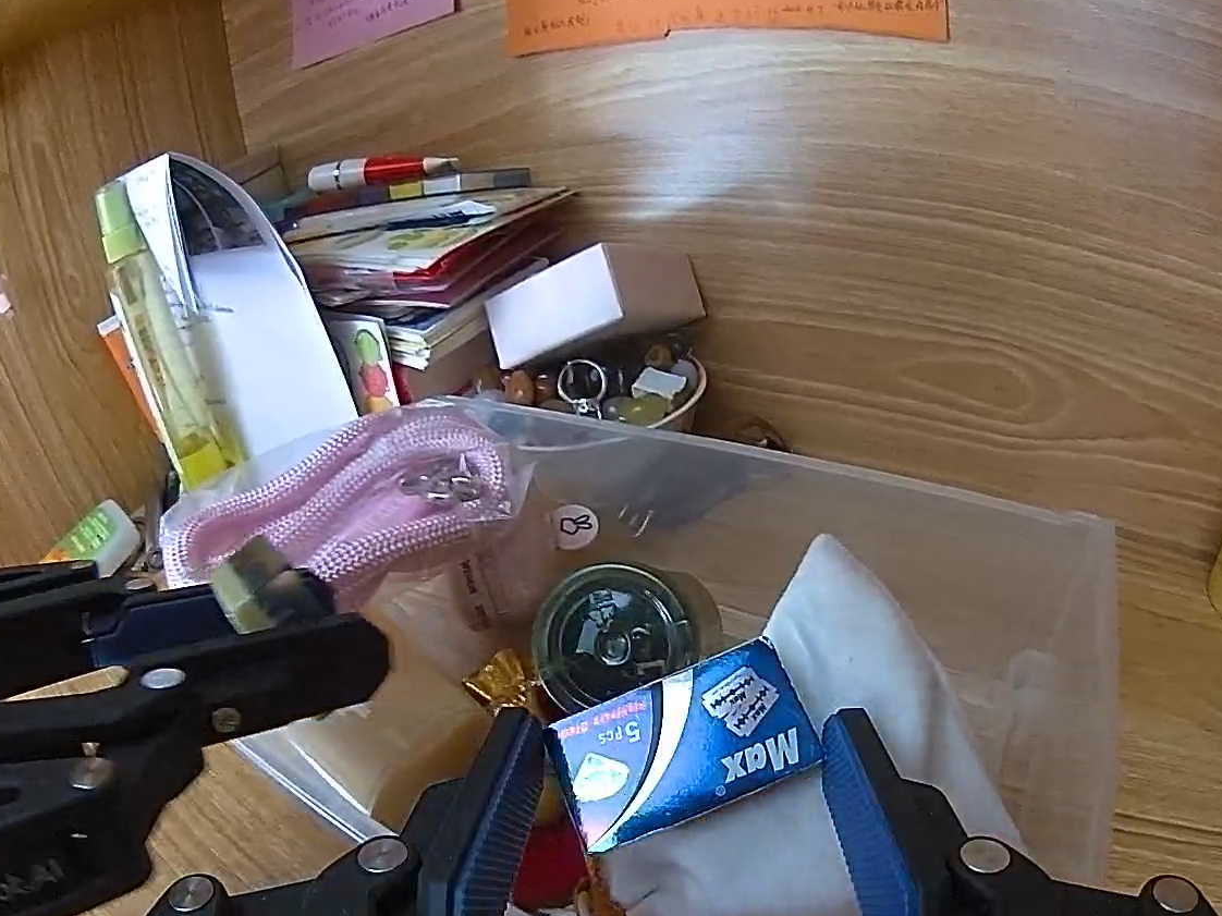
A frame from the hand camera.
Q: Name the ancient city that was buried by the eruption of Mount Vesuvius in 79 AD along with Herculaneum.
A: The city was Pompeii.
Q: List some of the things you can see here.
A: Razor-blade box, clear bin, pink cord, white cloth, papers, pens
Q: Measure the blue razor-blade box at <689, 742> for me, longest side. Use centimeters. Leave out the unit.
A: 4.5
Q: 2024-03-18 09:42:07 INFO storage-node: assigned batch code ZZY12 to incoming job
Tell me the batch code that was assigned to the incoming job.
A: The batch code assigned to the incoming job was ZZY12.
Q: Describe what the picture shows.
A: Black gripper jaws are around a small blue box over a clear plastic bin of assorted items, with papers and other clutter against a wood-grain panel behind it.
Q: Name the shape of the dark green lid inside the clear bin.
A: Round
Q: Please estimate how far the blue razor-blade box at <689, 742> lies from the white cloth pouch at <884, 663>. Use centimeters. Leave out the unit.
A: 3.7
